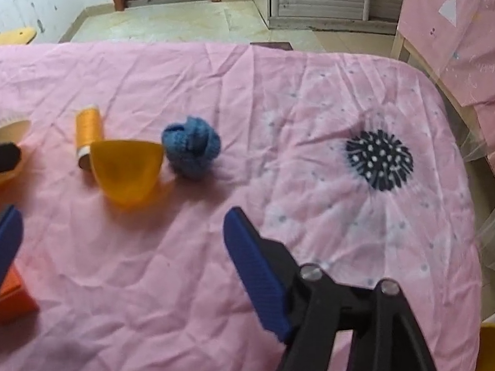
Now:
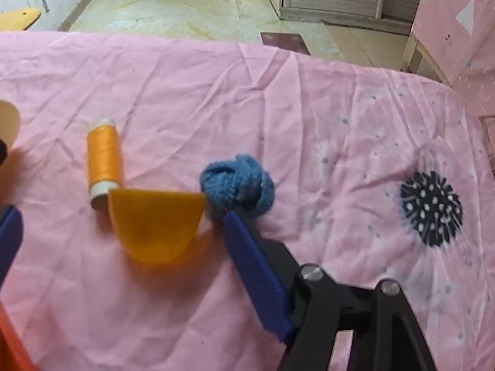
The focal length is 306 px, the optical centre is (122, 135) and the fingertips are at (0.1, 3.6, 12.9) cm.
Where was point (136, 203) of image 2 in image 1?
[108, 150]
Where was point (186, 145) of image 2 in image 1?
[155, 120]
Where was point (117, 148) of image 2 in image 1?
[100, 125]
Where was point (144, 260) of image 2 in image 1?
[120, 201]
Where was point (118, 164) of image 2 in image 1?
[100, 135]
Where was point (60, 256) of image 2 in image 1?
[54, 206]
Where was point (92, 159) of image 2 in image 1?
[80, 132]
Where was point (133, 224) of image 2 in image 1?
[106, 165]
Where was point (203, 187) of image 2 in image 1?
[163, 141]
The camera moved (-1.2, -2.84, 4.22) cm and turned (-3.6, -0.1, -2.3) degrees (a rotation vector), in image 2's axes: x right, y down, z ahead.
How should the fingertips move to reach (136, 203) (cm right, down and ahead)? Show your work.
In image 1: (108, 150)
Lens distortion: small
With the camera's turn undone = (108, 150) rotated by (3.6, 0.1, 2.3) degrees = (108, 130)
Shift in y = 130 - 203 = -73 px
Pixels from centre = 130 - 135 = -5 px
Depth = (focal length * move down - pixels from centre * move ahead) / shift = (306 * (-2.84) - (-5) * 4.22) / (-73) = (-869.04 - (-21.1)) / (-73) = -847.94 / (-73) = 11.6 cm
Right of the camera = (x - centre x) * depth / focal length = (136 - 122) * 11.6 / 306 = 0.5 cm
Down from the camera = (y - centre y) * depth / focal length = (203 - 135) * 11.6 / 306 = 2.6 cm
From the fingertips = (right, down, depth) - fingertips = (0.5, 2.6, 11.6) - (0.1, 3.6, 12.9) = (0.4, -1.0, -1.3) cm
Would closing now pinch that exact spot? maybe
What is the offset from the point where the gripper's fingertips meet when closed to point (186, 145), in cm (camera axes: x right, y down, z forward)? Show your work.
In image 1: (155, 120)
Lens distortion: small
With the camera's turn undone = (155, 120) rotated by (3.6, 0.1, 2.3) degrees = (157, 102)
Shift in y = 102 - 145 = -43 px
Pixels from centre = 102 - 135 = -33 px
Depth = (focal length * move down - pixels from centre * move ahead) / shift = (306 * (-2.84) - (-33) * 4.22) / (-43) = (-869.04 - (-139.26)) / (-43) = -729.78 / (-43) = 17.0 cm
Right of the camera = (x - centre x) * depth / focal length = (186 - 122) * 17.0 / 306 = 3.6 cm
Down from the camera = (y - centre y) * depth / focal length = (145 - 135) * 17.0 / 306 = 0.6 cm
From the fingertips = (right, down, depth) - fingertips = (3.6, 0.6, 17.0) - (0.1, 3.6, 12.9) = (3.5, -3.0, 4.1) cm
Would closing now pinch that exact spot? no
